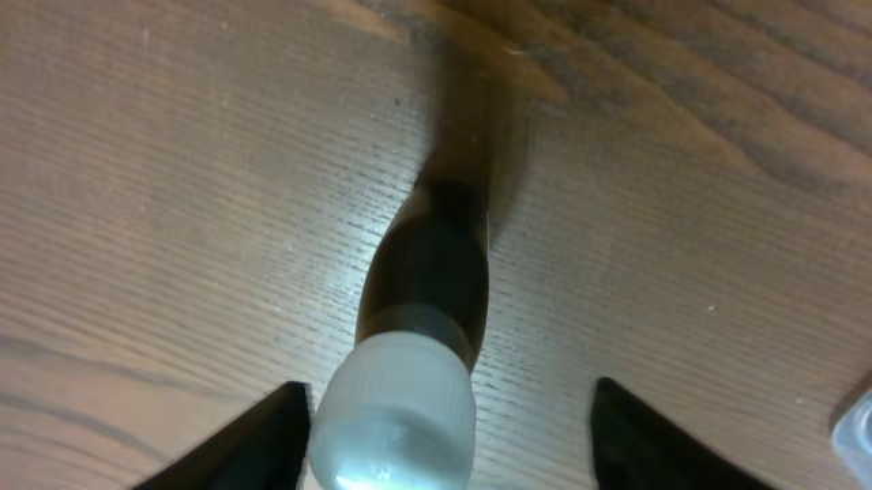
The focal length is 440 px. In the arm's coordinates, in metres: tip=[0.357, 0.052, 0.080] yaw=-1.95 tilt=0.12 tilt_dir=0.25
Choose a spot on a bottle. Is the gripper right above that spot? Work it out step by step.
Bottle: at (391, 441)
Going straight down, the gripper lands at: (435, 402)
Gap right in the image ≈ -0.006 m
Gap up in the image ≈ 0.009 m (measured in the arm's xy plane; from this camera angle, the point appears below the landing spot)
Image right, in the arm's axes = (cos(yaw), sin(yaw)) = (cos(-1.95), sin(-1.95)) = (-0.370, -0.929)
Image up, in the arm's axes = (-sin(yaw), cos(yaw)) = (0.929, -0.370)
Move = gap right * image right + gap up * image up = -0.006 * (-0.370, -0.929) + 0.009 * (0.929, -0.370) = (0.011, 0.002) m
Target = tip + move = (0.357, 0.052) + (0.011, 0.002) = (0.368, 0.054) m
Length of the move = sqrt(0.011^2 + 0.002^2) = 0.011 m
Lined up (within 0.02 m)? 0.011 < 0.02, so yes
